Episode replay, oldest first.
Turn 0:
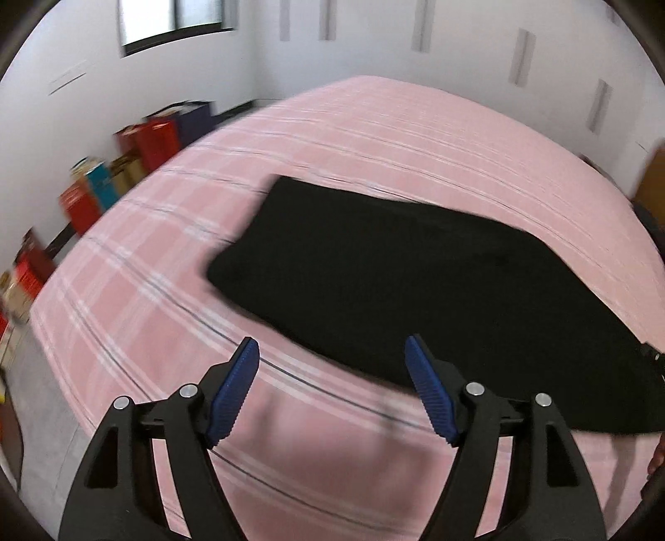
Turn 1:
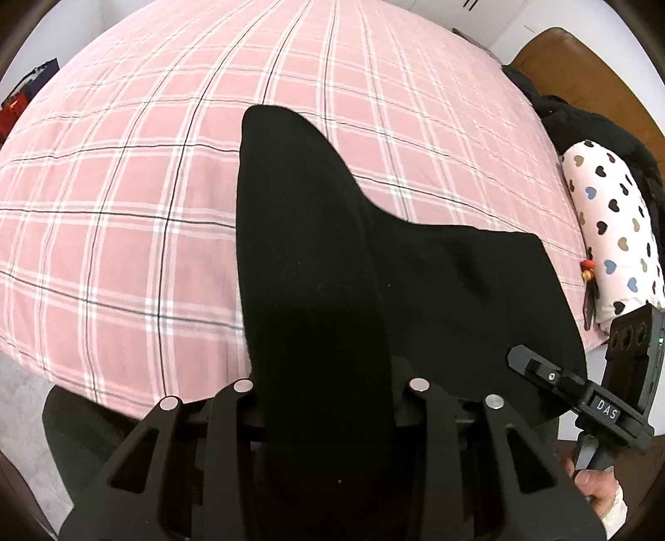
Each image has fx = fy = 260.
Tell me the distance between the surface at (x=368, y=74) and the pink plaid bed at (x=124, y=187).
0.412 m
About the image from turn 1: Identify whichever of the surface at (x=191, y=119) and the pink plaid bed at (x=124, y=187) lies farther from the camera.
the surface at (x=191, y=119)
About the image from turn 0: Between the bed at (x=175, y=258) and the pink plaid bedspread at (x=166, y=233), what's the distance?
0.055 m
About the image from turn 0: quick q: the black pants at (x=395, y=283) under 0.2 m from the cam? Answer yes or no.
no
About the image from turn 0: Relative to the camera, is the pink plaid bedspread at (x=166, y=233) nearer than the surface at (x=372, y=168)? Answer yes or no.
yes
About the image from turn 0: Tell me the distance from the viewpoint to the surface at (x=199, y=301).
0.230 m
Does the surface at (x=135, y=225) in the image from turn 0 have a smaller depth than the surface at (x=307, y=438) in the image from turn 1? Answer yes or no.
no
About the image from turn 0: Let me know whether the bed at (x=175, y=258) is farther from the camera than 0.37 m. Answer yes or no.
no
